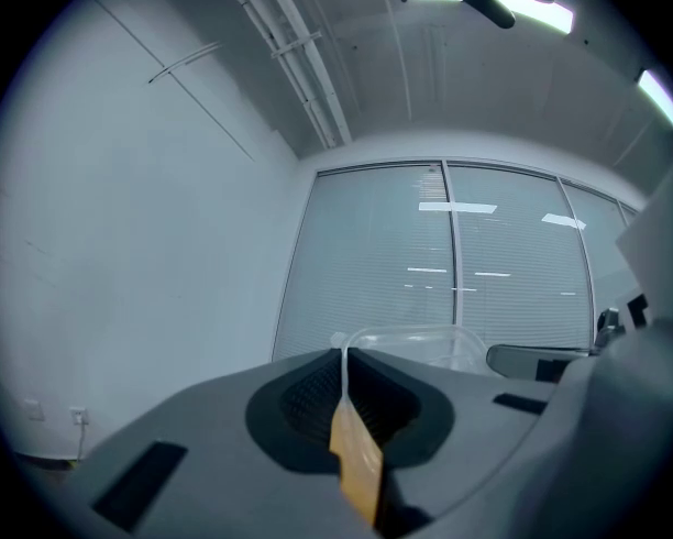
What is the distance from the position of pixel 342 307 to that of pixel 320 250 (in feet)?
1.420

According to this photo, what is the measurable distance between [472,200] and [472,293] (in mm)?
650

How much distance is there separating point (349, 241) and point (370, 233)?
0.150 m

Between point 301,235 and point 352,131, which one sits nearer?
point 301,235

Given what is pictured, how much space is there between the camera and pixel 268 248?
1246 millimetres

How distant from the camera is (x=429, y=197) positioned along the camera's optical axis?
3.315 feet

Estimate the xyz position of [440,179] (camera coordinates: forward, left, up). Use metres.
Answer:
(1.019, -0.770, 0.673)

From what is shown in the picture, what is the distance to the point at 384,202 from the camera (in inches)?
43.66

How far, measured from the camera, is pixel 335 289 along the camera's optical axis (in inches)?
40.77

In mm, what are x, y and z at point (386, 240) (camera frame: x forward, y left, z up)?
(1022, -320, 187)

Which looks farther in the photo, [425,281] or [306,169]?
[306,169]

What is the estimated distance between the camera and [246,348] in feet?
3.221

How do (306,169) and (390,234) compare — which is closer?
(390,234)

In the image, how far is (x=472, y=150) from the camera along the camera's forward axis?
0.968 m

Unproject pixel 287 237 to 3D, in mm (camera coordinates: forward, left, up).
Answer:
(1259, 383, 254)

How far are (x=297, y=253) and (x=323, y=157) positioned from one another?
39.97 inches

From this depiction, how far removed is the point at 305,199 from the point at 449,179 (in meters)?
1.150

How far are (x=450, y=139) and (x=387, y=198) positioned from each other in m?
0.925

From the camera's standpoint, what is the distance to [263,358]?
103.4 cm

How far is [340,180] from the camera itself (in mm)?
1309

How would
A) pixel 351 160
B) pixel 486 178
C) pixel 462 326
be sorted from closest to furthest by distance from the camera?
pixel 462 326
pixel 486 178
pixel 351 160

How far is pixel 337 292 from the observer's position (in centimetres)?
103.0

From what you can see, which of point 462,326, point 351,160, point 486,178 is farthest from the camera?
point 351,160
